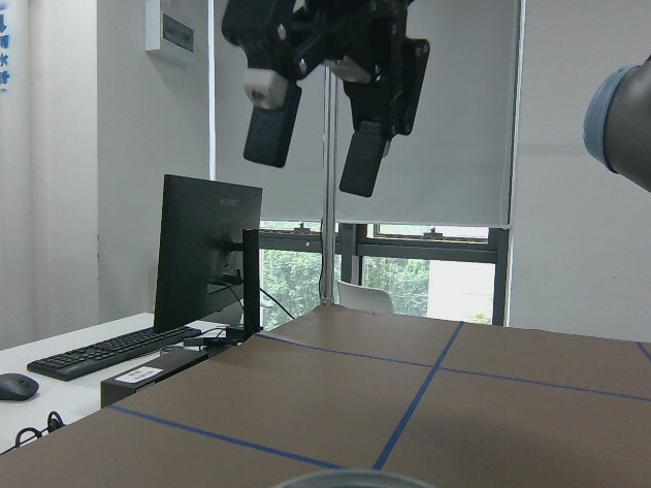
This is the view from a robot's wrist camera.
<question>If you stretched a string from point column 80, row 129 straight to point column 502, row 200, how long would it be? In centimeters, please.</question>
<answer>approx. 199.0 cm</answer>
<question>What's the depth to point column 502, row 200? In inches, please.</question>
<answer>approx. 86.5 in</answer>
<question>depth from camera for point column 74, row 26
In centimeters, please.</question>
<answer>approx. 221.5 cm</answer>
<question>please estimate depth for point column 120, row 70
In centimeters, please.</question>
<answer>approx. 232.9 cm</answer>
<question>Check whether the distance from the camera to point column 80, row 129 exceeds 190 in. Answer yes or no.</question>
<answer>no</answer>
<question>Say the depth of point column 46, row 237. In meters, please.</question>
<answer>approx. 2.343 m</answer>
